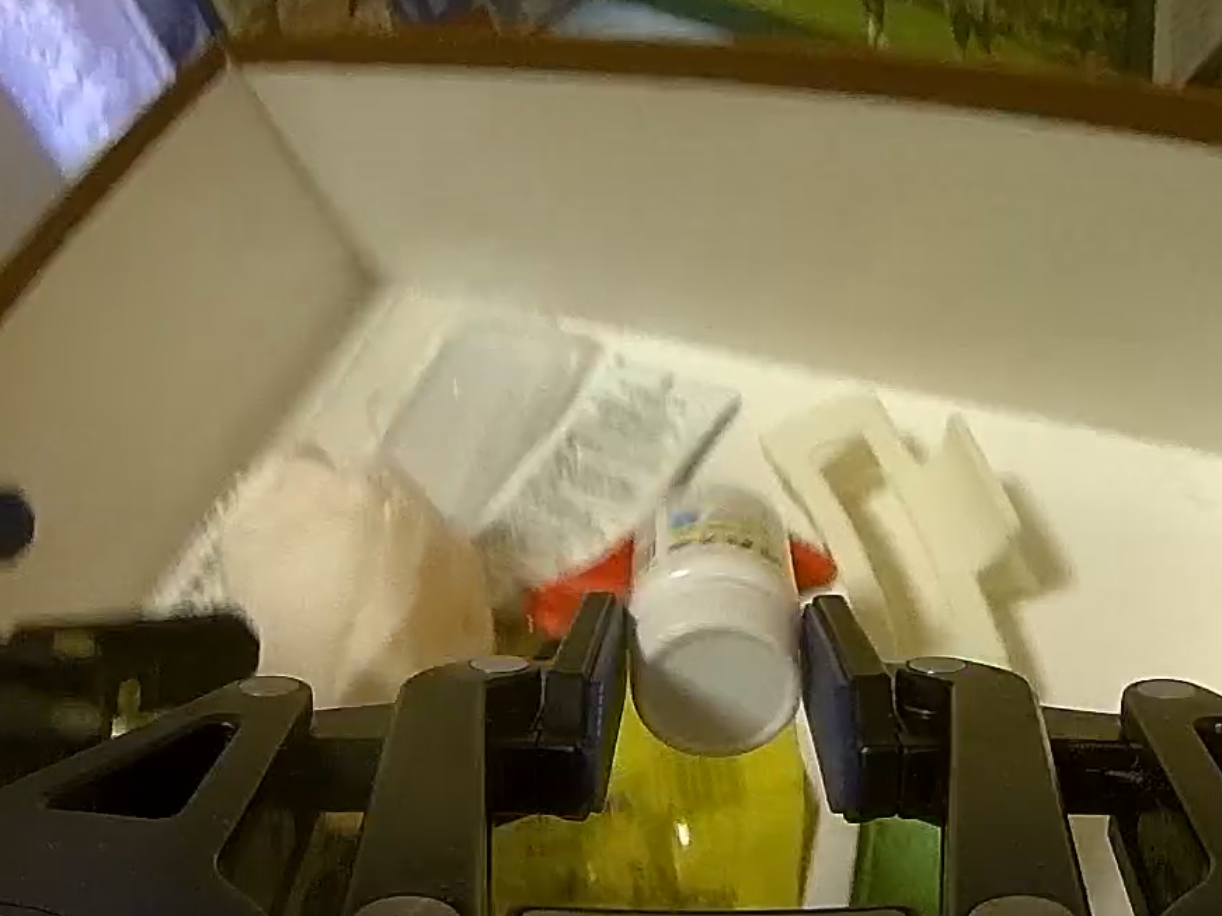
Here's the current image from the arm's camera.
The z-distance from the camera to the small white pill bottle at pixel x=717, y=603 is 0.133m.
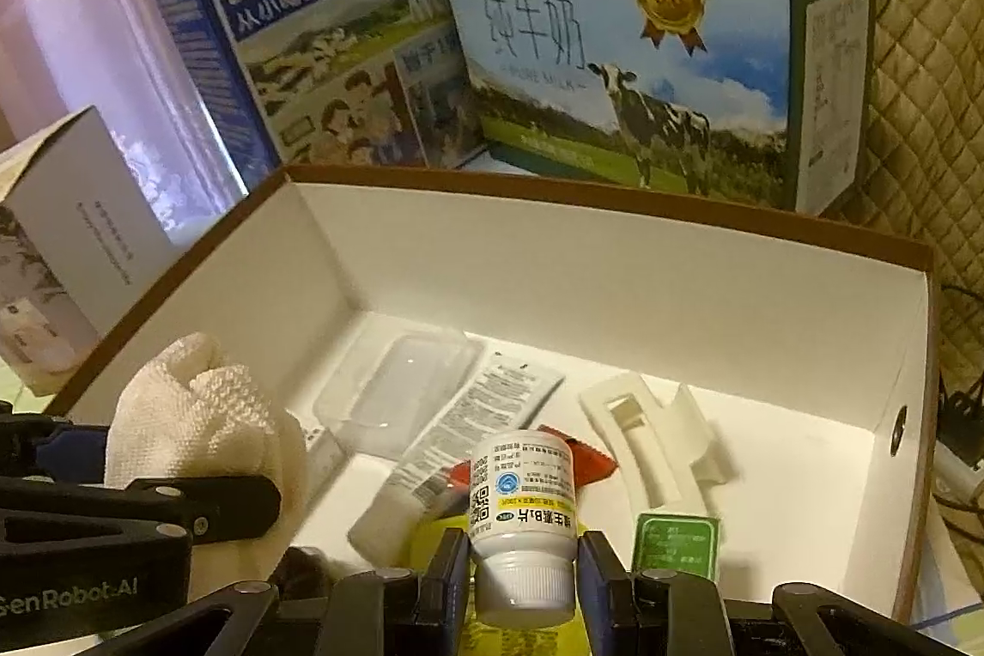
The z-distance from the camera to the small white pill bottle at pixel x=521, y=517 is 0.136m.
